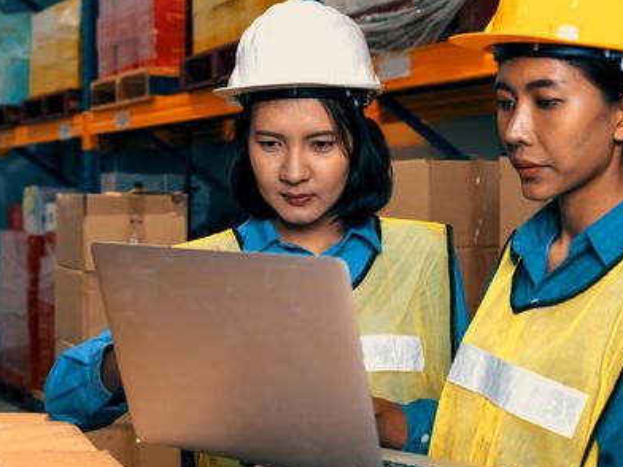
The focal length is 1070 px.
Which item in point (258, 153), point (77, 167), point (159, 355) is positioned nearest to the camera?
point (159, 355)

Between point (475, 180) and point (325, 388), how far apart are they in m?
1.99

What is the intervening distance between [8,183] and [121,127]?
3.14 metres

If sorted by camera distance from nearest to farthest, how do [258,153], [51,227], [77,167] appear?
1. [258,153]
2. [51,227]
3. [77,167]

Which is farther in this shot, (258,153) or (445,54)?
(445,54)

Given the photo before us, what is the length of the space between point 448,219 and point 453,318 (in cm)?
110

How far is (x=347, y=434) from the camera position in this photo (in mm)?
1252

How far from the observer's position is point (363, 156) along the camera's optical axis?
1993 millimetres

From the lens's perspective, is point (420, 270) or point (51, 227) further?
point (51, 227)

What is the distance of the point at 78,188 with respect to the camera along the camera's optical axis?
749cm

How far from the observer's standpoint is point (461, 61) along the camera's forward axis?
10.3 ft

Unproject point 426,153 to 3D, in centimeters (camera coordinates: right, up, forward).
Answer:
(55, 38, 512)

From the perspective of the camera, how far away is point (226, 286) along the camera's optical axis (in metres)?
1.29

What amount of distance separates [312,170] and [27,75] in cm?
533

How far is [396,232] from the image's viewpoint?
207 cm

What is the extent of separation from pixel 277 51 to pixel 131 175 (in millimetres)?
4165

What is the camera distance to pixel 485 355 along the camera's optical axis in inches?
64.3

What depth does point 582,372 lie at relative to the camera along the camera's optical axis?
56.7 inches

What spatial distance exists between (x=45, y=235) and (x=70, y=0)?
141 cm

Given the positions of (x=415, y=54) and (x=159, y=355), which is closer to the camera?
(x=159, y=355)

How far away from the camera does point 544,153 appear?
5.08ft

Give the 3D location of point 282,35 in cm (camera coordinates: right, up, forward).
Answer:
(-6, 37, 200)

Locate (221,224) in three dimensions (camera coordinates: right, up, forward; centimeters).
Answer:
(-47, 5, 553)
